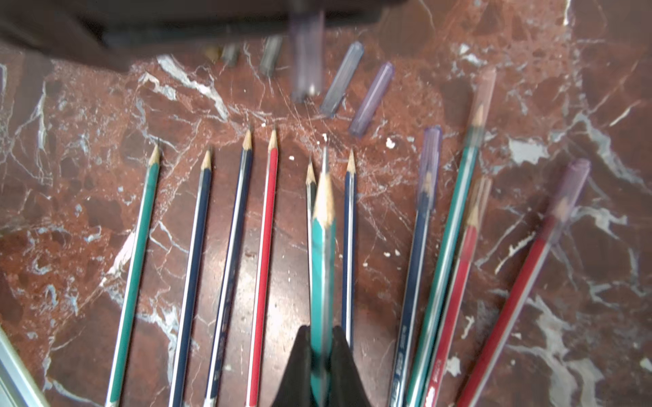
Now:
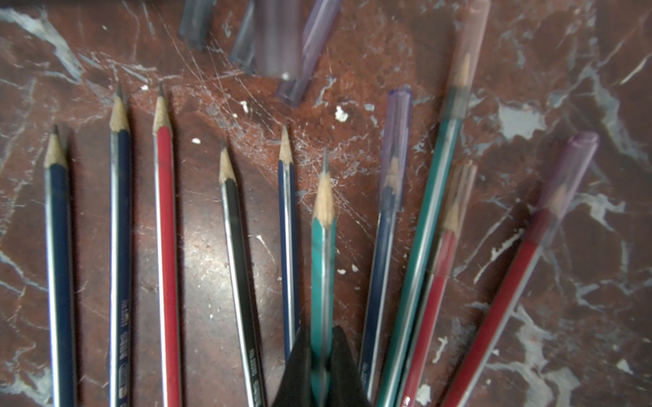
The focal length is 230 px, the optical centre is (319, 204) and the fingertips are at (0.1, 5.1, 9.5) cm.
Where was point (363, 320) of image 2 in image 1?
[403, 294]
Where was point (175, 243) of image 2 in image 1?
[271, 225]
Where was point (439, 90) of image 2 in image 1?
[462, 128]
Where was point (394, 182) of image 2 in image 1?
[427, 189]
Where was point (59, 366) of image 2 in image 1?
[186, 306]
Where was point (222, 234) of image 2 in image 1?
[304, 220]
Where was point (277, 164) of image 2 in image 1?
[344, 174]
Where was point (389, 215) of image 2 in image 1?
[424, 213]
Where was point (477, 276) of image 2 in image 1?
[498, 268]
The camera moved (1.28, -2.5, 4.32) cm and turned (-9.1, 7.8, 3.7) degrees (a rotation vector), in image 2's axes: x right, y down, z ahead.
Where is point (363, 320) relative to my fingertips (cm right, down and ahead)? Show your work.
Match in image 1: (403, 294)
Lens distortion: small
Corrected for the turn = (403, 294) rotated by (9.1, -7.8, -3.7) degrees = (370, 247)
Parallax in y = 247 - 320 = -73 px
Pixels from centre = 247 - 204 = 43 px
Depth = (focal length * move down - pixels from centre * move ahead) / parallax = (230 * (-2.5) - 43 * 4.32) / (-73) = (-575 - 185.76) / (-73) = -760.76 / (-73) = 10.4 cm
Right of the camera: about 2.0 cm
Down from the camera: about 4.9 cm
From the fingertips = (right, down, depth) - fingertips = (2.0, 4.9, 10.4) - (0.1, 5.1, 9.5) = (1.9, -0.2, 0.9) cm
Is that point where the fingertips would close? maybe
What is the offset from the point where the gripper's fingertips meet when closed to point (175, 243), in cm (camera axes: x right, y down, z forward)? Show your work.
Match in image 1: (271, 225)
Lens distortion: small
Corrected for the turn = (271, 225) rotated by (9.1, -7.8, -3.7) degrees = (238, 193)
Parallax in x = 238 - 175 = 63 px
Pixels from centre = 238 - 319 = -81 px
Depth = (focal length * move right - pixels from centre * move ahead) / parallax = (230 * 1.28 - (-81) * 4.32) / 63 = (294.4 - (-349.92)) / 63 = 644.32 / 63 = 10.2 cm
Right of the camera = (x - centre x) * depth / focal length = (175 - 319) * 10.2 / 230 = -6.4 cm
Down from the camera = (y - centre y) * depth / focal length = (243 - 204) * 10.2 / 230 = 1.7 cm
From the fingertips = (right, down, depth) - fingertips = (-6.4, 1.7, 10.2) - (0.1, 5.1, 9.5) = (-6.5, -3.4, 0.7) cm
Is that point where the fingertips would close? no
